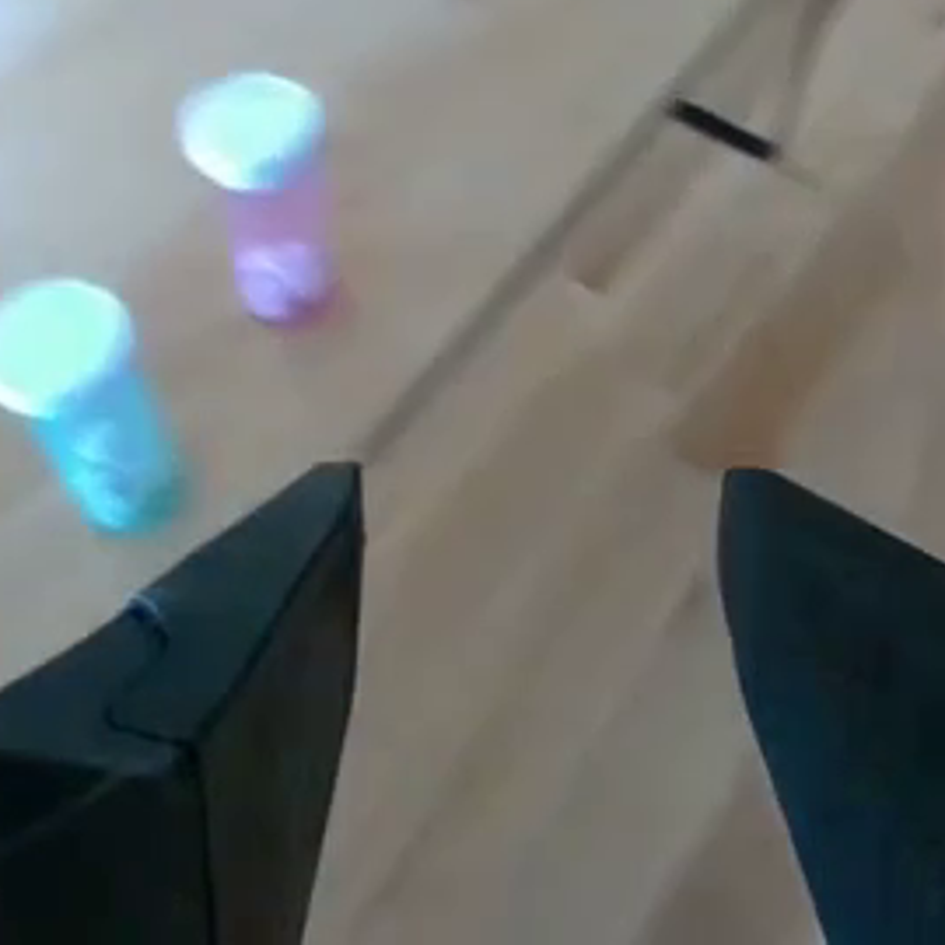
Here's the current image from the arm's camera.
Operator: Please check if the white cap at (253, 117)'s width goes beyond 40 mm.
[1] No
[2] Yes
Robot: 1
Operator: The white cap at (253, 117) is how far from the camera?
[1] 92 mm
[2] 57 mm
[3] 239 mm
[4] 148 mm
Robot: 3
